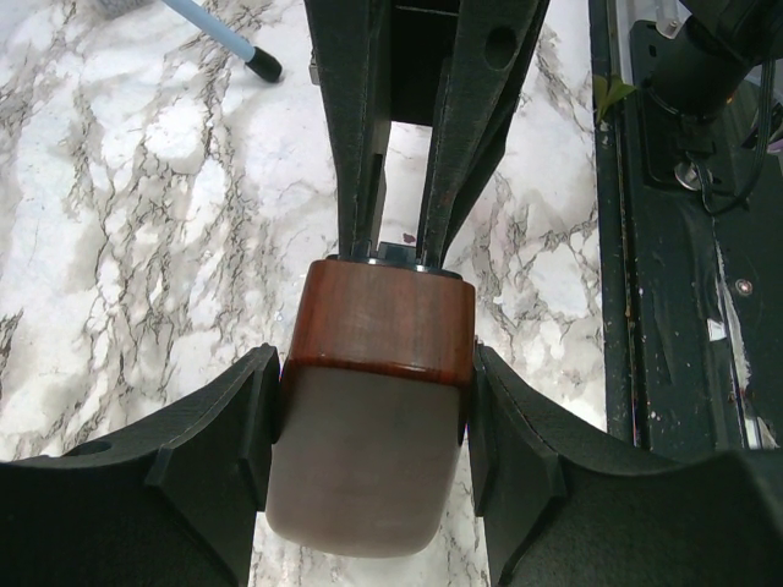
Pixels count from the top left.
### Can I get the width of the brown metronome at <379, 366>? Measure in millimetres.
41 millimetres

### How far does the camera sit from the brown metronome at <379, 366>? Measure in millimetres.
95 millimetres

